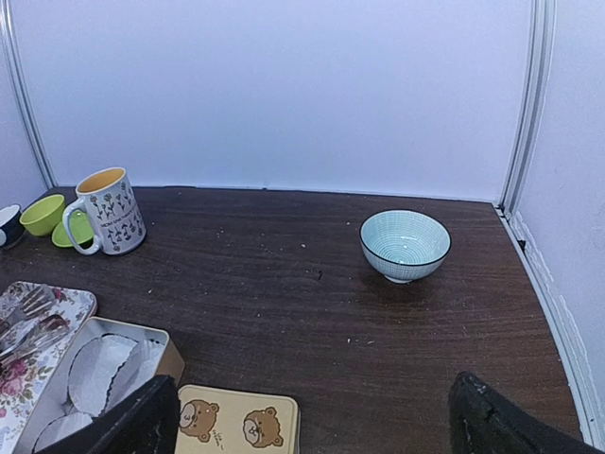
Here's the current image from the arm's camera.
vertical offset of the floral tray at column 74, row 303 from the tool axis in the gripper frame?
The gripper's vertical error to the floral tray at column 74, row 303, expressed in its own frame, is 15.7cm down.

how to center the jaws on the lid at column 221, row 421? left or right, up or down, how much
To center the lid at column 221, row 421 on the tool axis, the gripper moves 7.7cm to the left and 16.6cm down.

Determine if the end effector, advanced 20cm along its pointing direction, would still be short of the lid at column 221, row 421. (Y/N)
N

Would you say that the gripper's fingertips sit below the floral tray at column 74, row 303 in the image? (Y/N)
Y.

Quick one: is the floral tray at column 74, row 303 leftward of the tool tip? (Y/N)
Y

